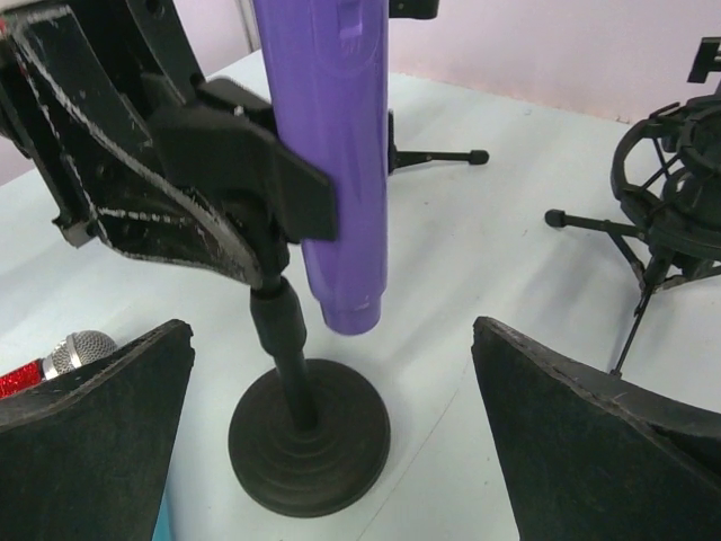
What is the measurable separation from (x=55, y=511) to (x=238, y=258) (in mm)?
128

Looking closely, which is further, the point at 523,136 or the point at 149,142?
the point at 523,136

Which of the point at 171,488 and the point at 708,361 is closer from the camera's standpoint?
the point at 171,488

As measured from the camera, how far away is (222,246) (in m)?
0.19

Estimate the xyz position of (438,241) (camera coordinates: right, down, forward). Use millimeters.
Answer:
(75, -28, 474)

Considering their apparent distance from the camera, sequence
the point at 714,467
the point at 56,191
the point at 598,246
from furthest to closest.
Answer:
the point at 598,246
the point at 56,191
the point at 714,467

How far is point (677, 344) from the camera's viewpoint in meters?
0.37

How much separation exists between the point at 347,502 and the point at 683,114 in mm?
292

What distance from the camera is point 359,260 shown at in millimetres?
166

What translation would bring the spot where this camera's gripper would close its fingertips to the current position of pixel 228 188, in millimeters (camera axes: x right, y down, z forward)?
(-40, -48, 28)

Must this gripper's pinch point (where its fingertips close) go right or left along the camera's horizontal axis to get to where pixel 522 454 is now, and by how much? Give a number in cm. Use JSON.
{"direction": "right", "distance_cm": 4.7}

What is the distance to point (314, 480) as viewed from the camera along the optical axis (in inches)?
12.18

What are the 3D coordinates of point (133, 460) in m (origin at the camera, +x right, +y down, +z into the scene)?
(-0.050, 0.042, 0.103)

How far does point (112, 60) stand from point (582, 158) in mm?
501

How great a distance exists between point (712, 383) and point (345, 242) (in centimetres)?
32.4

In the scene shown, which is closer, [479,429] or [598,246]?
[479,429]

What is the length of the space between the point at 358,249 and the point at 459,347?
0.25 m

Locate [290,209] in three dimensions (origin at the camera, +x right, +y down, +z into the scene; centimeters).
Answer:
(-2.2, -1.9, 15.0)

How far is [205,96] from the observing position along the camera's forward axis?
17.0 cm

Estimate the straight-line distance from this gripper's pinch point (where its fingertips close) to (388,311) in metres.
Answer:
0.27

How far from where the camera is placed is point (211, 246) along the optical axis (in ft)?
0.66

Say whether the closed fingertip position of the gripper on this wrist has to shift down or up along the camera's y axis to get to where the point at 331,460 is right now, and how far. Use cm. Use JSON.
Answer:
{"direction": "down", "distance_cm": 10.6}

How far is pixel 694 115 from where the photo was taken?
0.811ft

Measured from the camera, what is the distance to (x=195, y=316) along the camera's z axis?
1.437 ft

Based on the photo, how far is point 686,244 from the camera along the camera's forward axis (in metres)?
0.22

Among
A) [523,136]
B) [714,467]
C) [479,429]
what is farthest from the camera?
[523,136]

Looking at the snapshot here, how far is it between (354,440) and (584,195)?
34.5 centimetres
